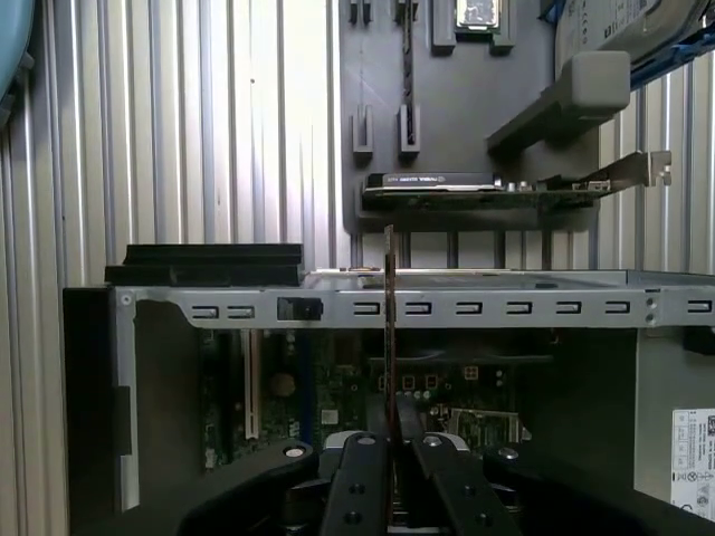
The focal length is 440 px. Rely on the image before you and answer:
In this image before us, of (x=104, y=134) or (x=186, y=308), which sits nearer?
(x=186, y=308)

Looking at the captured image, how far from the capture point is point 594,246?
36.5 cm

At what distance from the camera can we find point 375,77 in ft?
1.14

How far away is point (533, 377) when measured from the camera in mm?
331

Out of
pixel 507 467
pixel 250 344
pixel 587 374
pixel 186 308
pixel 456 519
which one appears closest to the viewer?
pixel 456 519

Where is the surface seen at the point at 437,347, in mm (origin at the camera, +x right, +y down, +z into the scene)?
(37, 35, 206)

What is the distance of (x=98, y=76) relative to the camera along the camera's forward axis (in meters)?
0.34

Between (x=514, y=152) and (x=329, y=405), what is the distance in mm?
250

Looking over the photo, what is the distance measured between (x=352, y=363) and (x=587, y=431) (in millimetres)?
169

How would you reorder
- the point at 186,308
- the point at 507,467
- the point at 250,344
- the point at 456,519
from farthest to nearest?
1. the point at 250,344
2. the point at 186,308
3. the point at 507,467
4. the point at 456,519

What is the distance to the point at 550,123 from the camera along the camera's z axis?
27.3 centimetres

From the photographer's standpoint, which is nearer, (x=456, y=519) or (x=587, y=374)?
(x=456, y=519)

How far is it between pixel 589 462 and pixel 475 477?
198 mm

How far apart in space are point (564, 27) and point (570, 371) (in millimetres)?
254

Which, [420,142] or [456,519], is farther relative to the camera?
[420,142]

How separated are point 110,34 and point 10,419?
318 mm

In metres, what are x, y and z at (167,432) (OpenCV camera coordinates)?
(-0.126, 0.105, 0.289)

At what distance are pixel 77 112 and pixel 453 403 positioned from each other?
0.38m

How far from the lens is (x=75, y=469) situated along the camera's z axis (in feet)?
0.62

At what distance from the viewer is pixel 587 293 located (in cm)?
19.1

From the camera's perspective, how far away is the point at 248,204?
1.154ft

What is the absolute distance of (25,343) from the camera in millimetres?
351

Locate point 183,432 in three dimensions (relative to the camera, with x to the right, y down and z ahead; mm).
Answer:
(-125, 115, 315)
